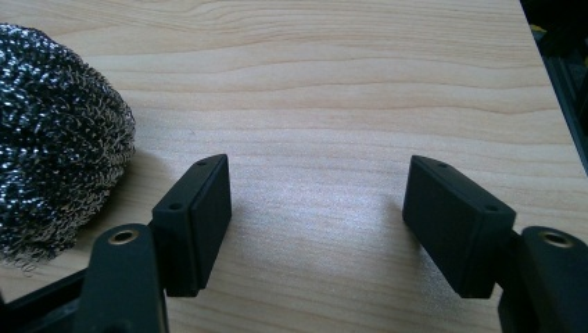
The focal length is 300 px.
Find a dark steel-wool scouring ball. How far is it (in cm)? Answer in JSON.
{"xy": [68, 121], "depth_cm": 7.6}
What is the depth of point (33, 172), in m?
0.071
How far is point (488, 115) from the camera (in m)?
0.130
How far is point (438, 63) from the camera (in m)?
0.145
